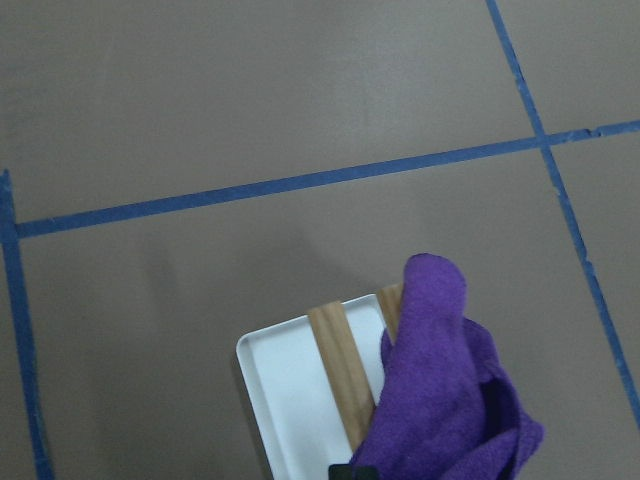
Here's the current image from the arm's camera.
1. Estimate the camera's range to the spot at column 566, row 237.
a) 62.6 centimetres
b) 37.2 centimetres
b
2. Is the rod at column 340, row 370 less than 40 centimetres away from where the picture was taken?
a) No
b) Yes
b
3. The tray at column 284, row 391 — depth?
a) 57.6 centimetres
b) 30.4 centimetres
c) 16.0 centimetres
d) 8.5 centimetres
b
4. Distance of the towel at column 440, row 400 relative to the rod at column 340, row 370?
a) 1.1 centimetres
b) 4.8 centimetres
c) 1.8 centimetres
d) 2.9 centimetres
b
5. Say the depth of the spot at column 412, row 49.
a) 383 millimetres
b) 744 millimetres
a
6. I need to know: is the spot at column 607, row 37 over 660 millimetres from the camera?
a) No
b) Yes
a
